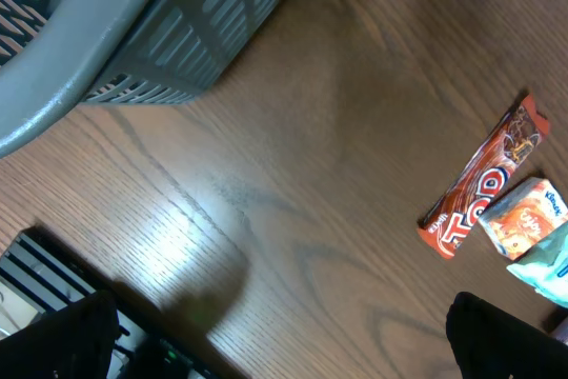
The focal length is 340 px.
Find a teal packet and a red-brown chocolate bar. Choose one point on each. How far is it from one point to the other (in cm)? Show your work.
Teal packet: pixel (555, 267), depth ~ 33.6 cm
Red-brown chocolate bar: pixel (521, 131), depth ~ 33.6 cm
Offset across the image ~ 14.1 cm
Depth offset = 33.6 - 33.6 = 0.0 cm
Total distance = sqrt(offset across the image**2 + depth offset**2) = sqrt(14.1**2 + 0.0**2) = 14.1 cm
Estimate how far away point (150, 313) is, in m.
0.382
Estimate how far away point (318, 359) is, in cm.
38.8
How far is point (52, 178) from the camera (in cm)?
36.4
